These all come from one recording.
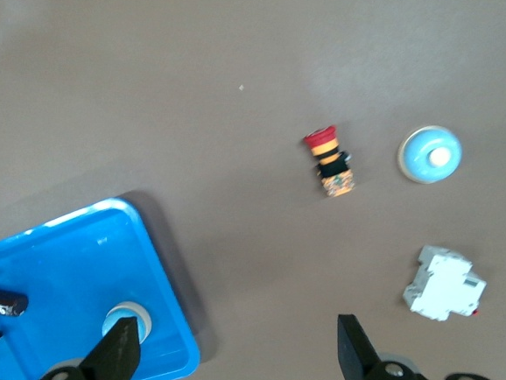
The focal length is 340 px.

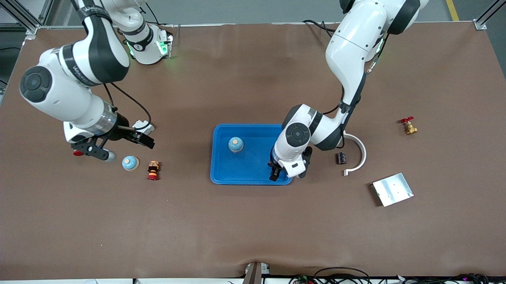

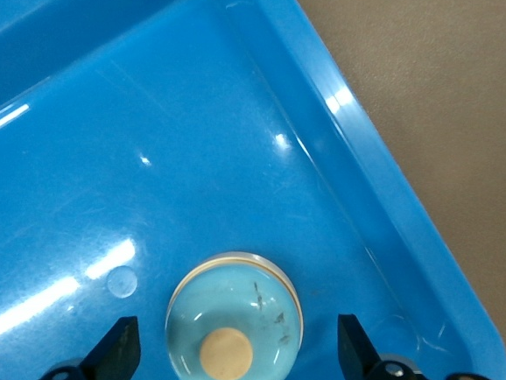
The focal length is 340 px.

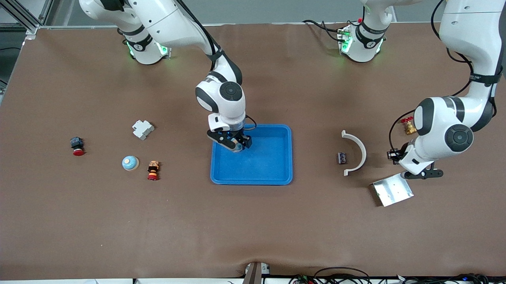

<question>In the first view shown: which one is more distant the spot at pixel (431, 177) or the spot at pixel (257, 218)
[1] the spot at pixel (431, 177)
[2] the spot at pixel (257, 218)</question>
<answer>[2]</answer>
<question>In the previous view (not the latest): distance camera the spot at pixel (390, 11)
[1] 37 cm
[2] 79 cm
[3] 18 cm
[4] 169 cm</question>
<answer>[3]</answer>
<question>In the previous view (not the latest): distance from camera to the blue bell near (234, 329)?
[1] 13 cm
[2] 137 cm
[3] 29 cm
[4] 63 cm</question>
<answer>[1]</answer>
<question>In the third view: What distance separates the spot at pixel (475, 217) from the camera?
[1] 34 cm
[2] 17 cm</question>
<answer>[2]</answer>
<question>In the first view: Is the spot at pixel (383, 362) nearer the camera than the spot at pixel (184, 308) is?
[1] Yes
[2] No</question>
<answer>[1]</answer>
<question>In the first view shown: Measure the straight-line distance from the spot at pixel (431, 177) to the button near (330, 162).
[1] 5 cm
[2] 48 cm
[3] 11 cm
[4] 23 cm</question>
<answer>[3]</answer>
